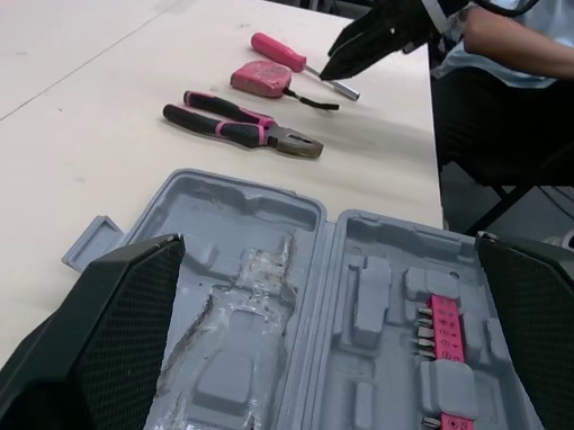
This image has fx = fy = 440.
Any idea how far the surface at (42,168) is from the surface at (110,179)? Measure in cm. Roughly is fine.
They're about 6 centimeters apart.
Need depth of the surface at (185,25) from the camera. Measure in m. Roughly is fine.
Approximately 0.63 meters.
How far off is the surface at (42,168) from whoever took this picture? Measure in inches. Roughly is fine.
14 inches.
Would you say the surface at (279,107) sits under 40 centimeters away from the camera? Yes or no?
No
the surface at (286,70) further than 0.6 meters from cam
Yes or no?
No
